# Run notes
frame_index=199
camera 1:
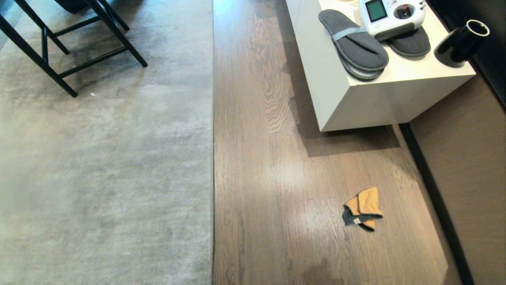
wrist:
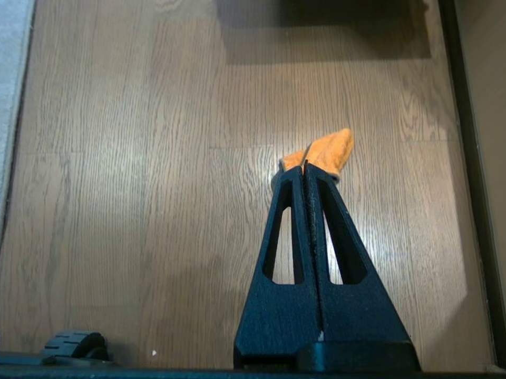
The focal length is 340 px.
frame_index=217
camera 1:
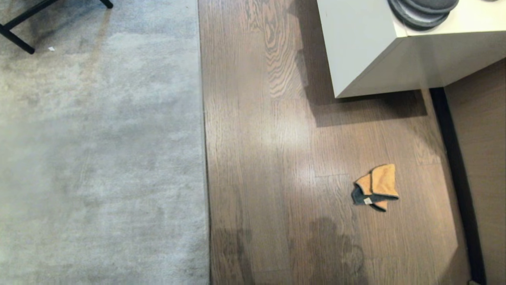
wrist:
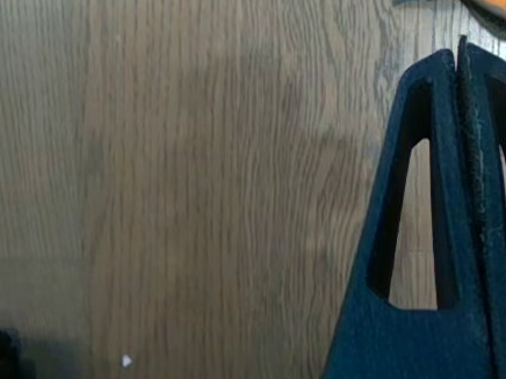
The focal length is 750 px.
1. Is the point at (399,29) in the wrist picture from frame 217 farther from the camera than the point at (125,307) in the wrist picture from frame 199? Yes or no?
no
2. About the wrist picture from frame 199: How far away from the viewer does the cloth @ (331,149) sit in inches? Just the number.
24.1
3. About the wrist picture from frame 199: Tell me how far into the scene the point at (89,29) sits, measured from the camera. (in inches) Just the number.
30.1
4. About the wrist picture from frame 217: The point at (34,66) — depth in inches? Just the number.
24.1
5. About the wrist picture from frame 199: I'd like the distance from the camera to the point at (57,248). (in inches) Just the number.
26.2
